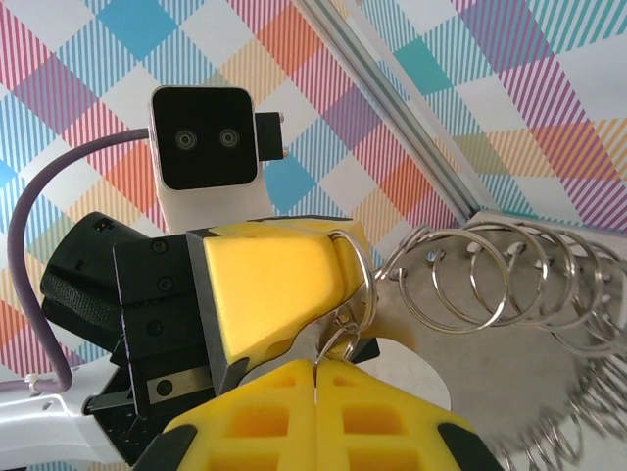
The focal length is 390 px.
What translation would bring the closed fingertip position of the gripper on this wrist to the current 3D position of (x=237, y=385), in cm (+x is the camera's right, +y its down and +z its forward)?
(-2.0, 0.4, 0.8)

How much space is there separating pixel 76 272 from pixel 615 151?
20.91 inches

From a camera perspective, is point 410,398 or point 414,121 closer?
point 410,398

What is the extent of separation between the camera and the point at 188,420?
0.065 m

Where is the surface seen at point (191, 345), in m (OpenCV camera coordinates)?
(-0.045, 0.042, 0.148)

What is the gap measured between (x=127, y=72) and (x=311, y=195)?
36.9 cm

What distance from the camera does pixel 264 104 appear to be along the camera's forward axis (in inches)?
26.68

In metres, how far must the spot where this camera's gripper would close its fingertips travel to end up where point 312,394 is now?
0.021

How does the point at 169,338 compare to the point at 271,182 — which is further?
the point at 271,182

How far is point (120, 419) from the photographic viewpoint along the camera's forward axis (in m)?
0.243

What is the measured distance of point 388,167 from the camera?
0.756 meters

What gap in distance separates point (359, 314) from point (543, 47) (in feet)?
1.460

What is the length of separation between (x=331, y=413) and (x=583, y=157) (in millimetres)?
541

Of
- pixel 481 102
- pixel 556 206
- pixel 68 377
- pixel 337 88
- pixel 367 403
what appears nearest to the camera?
pixel 367 403

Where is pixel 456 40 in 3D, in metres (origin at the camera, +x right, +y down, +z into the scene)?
(0.190, -0.252, 0.492)

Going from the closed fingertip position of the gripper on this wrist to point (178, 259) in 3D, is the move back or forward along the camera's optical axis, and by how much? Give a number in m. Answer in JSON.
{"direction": "forward", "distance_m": 0.055}

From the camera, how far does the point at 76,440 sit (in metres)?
0.250

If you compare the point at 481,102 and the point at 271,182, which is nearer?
the point at 481,102

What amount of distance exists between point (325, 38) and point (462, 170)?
350 mm

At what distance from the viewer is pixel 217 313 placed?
0.098m

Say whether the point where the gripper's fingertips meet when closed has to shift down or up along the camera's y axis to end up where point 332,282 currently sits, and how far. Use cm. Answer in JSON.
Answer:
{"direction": "up", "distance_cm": 2.5}

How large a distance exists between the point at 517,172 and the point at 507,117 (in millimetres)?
111

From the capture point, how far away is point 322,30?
0.674 metres

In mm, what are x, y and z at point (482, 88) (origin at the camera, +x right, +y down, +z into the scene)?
(237, -202, 522)

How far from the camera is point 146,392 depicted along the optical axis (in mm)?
142

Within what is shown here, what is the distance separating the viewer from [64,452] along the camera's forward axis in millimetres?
256

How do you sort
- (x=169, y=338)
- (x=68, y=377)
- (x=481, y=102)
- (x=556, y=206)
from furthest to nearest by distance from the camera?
(x=556, y=206) > (x=481, y=102) > (x=68, y=377) > (x=169, y=338)
